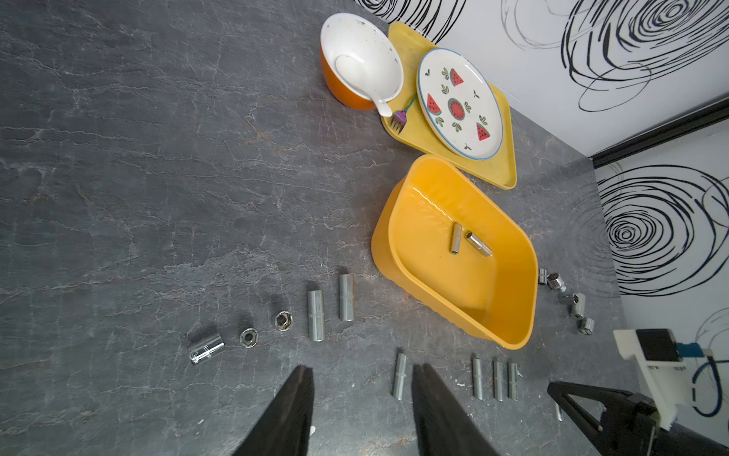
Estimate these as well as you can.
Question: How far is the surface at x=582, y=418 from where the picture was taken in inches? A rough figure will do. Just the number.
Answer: 12

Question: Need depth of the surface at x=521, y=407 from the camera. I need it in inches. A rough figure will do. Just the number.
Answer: 15

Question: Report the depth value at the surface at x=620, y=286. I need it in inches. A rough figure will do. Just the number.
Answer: 26

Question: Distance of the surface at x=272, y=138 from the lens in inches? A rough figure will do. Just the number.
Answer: 12

